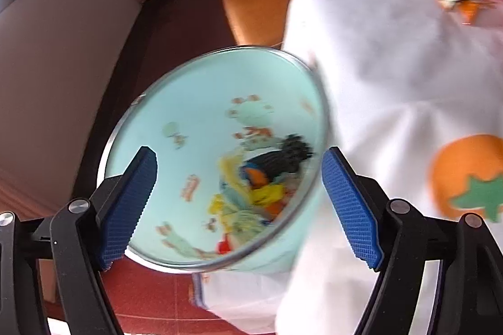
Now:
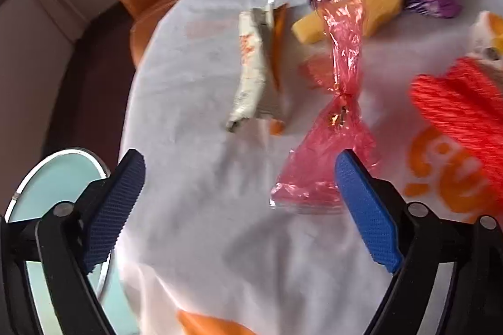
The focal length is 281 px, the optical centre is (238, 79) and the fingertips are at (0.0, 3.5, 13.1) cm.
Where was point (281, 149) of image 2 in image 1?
[479, 33]
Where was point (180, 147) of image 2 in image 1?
[401, 25]
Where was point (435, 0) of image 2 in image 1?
out of view
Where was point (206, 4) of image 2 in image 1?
out of view
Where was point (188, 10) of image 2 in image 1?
out of view
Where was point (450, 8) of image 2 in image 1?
out of view
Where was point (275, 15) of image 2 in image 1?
out of view
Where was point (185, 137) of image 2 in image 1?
[402, 20]
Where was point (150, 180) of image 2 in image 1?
[382, 47]
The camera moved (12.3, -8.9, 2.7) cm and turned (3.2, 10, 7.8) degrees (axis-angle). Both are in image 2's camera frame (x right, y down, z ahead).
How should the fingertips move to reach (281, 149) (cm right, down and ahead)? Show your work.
In image 1: (479, 33)
Lens distortion: too large to triangulate
Depth by eye ~ 15.6 cm
Right of the camera ~ 2.5 cm
Down from the camera ~ 4.0 cm
From the fingertips = (right, down, depth) - fingertips = (2.5, 4.0, 15.6) - (0.0, 3.5, 13.1) = (2.5, 0.5, 2.5) cm
Would closing now pinch that exact spot? no
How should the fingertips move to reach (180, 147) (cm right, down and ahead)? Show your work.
In image 1: (401, 25)
Lens distortion: too large to triangulate
Depth by eye ~ 17.9 cm
Right of the camera = (x - centre x) * depth / focal length = (180 - 238) * 17.9 / 281 = -3.7 cm
Down from the camera = (y - centre y) * depth / focal length = (147 - 79) * 17.9 / 281 = 4.3 cm
From the fingertips = (right, down, depth) - fingertips = (-3.7, 4.3, 17.9) - (0.0, 3.5, 13.1) = (-3.7, 0.8, 4.8) cm
Would closing now pinch that exact spot? no
